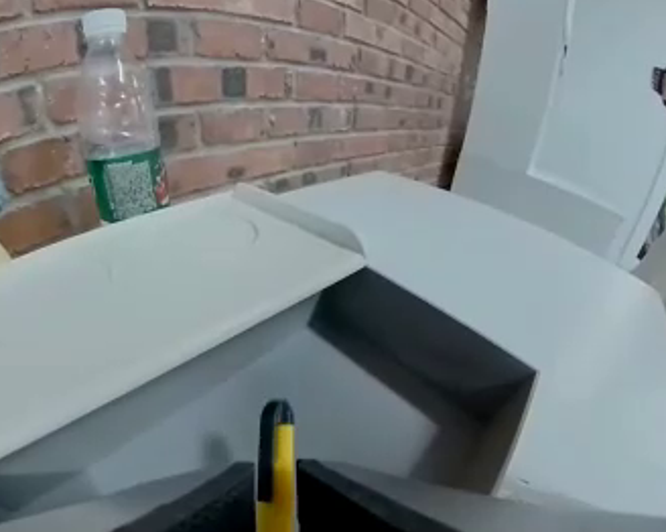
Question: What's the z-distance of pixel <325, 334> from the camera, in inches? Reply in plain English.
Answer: The distance between the lens and pixel <325, 334> is 8.4in.

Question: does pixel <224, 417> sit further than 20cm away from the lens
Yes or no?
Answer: no

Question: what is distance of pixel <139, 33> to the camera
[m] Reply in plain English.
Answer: The camera sees pixel <139, 33> at a depth of 0.257m.

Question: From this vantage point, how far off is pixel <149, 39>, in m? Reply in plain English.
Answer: The camera is separated from pixel <149, 39> by 0.270m.

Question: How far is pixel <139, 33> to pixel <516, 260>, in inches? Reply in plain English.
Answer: The 3D distance between pixel <139, 33> and pixel <516, 260> comes to 21.0in.

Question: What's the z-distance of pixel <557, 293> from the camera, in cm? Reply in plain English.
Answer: Measured from the camera, pixel <557, 293> is 34.4cm away.

